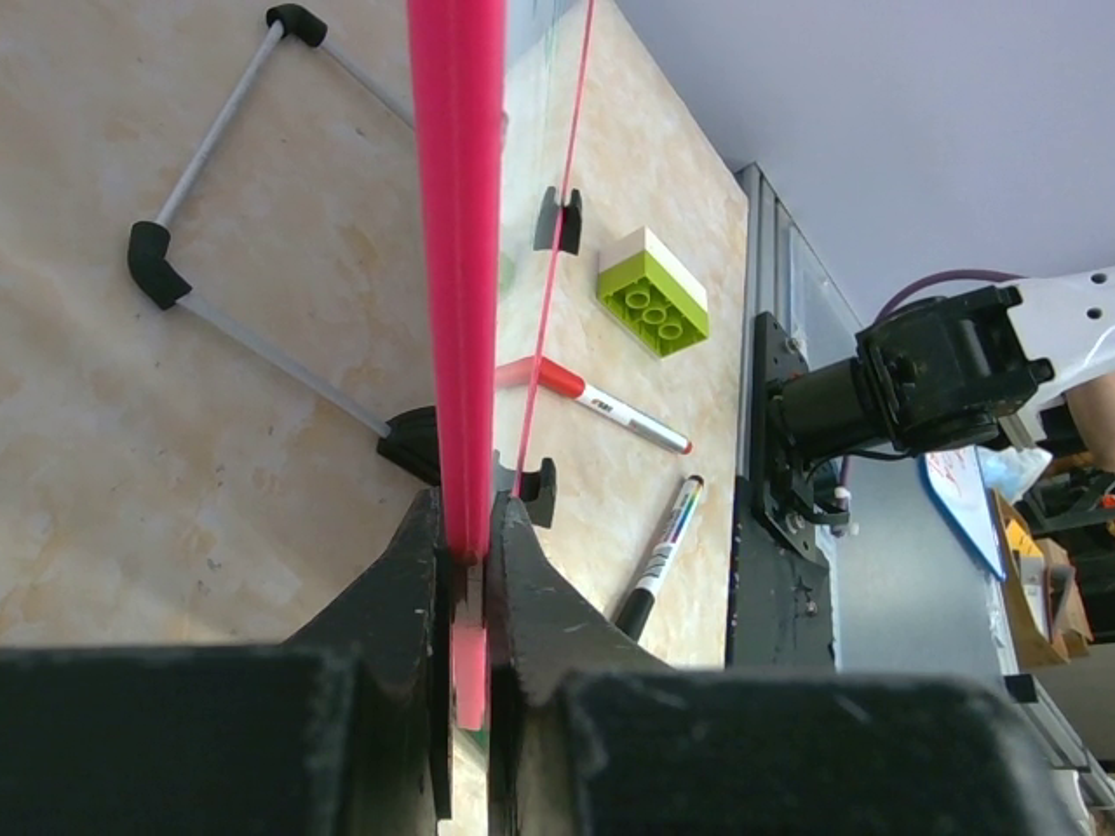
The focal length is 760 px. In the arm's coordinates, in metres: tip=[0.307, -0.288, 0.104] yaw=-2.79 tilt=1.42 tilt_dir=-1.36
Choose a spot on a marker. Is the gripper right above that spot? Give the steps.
Marker: at (554, 378)
Spot straight below the gripper: (237, 605)
Gap right in the picture: about 0.139 m
Gap up in the picture: about 0.129 m
Picture right, in the arm's axes = (cos(yaw), sin(yaw)) = (cos(-2.79), sin(-2.79)) = (-0.939, -0.344)
Picture up, in the arm's axes = (-sin(yaw), cos(yaw)) = (0.344, -0.939)
Move = gap right * picture right + gap up * picture up = 0.139 * (-0.939, -0.344) + 0.129 * (0.344, -0.939) = (-0.086, -0.169) m
Target = tip + move = (0.307, -0.288) + (-0.086, -0.169) = (0.221, -0.457) m
Distance to move = sqrt((-0.086)^2 + (-0.169)^2) = 0.190 m
Lined up (within 0.02 m)? 0.190 >= 0.02, so no
